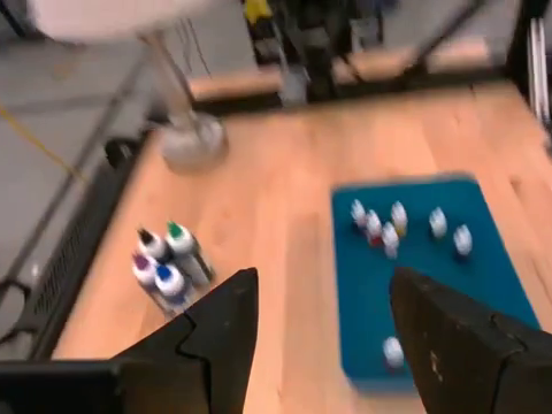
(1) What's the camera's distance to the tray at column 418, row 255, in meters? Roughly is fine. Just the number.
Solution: 0.47
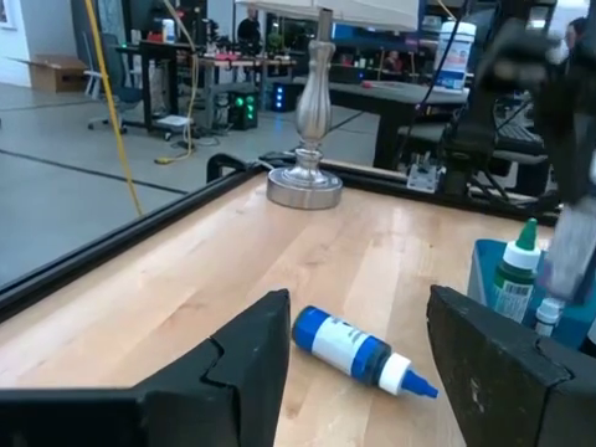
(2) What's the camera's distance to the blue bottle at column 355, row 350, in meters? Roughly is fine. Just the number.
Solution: 0.29
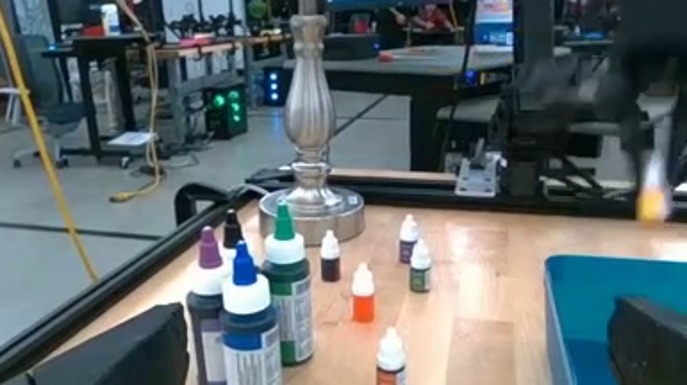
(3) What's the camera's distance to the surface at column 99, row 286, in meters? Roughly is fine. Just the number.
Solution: 0.51
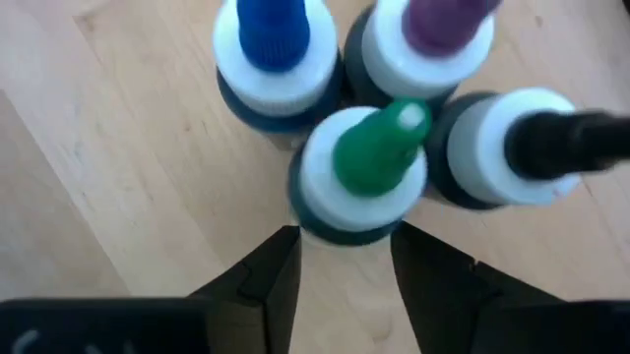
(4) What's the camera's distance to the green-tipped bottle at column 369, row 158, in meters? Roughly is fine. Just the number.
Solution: 0.06
